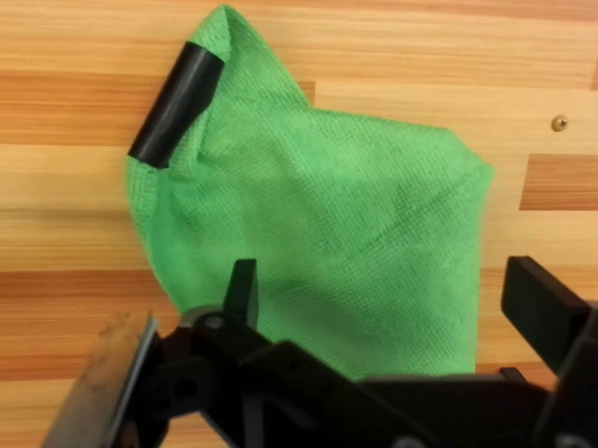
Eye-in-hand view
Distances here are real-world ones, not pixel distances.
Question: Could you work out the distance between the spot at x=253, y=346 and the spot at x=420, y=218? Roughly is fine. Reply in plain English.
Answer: The spot at x=253, y=346 and the spot at x=420, y=218 are 12 centimeters apart.

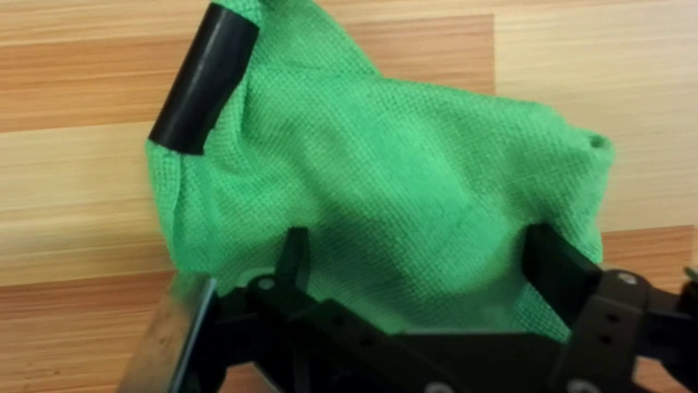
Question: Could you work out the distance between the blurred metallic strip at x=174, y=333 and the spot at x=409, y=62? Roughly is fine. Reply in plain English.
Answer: The blurred metallic strip at x=174, y=333 and the spot at x=409, y=62 are 12 centimeters apart.

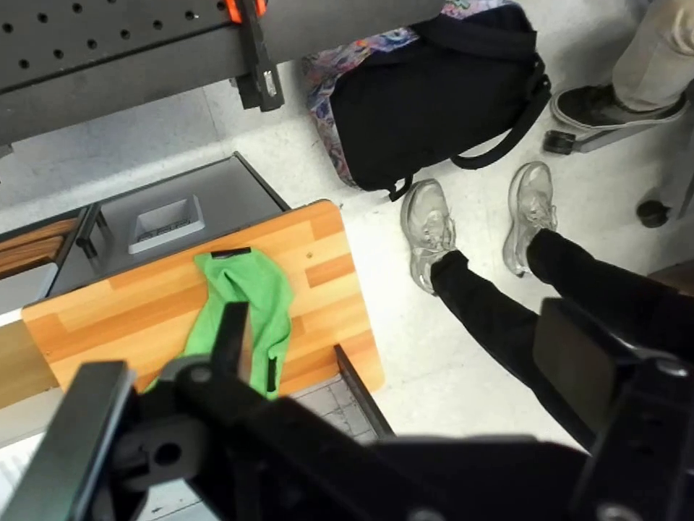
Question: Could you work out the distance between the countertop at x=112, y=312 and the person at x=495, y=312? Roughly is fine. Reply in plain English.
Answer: The countertop at x=112, y=312 and the person at x=495, y=312 are 69 centimeters apart.

